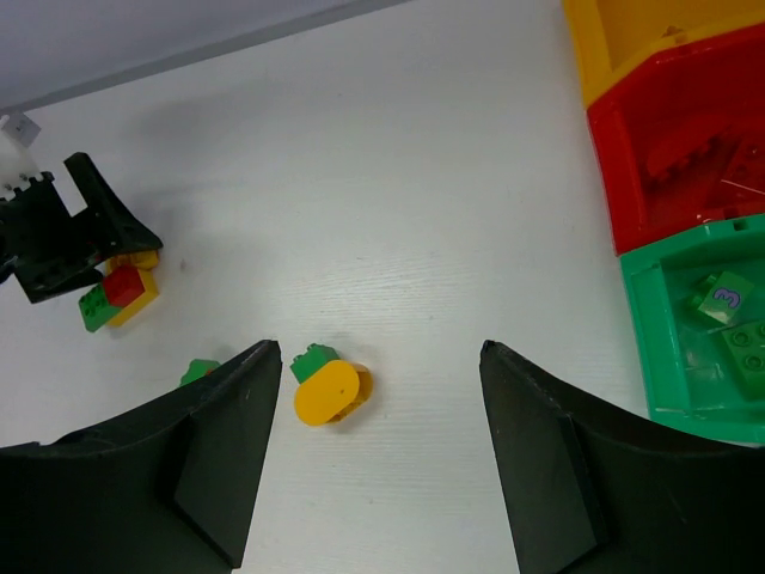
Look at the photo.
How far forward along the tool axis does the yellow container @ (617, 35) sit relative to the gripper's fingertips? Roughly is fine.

Looking down the gripper's axis, the fingertips are behind the yellow container @ (617, 35) by 33 centimetres.

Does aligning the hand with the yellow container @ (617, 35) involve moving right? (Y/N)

Y.

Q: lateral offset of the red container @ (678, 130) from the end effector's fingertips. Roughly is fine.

Measured left/right from the fingertips, the red container @ (678, 130) sits 21 centimetres right.

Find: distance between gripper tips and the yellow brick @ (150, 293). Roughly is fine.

The straight-line distance between the gripper tips and the yellow brick @ (150, 293) is 42 centimetres.

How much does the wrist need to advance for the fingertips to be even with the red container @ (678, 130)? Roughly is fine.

Along the gripper's pointing direction, the red container @ (678, 130) lies ahead of the fingertips by 22 centimetres.

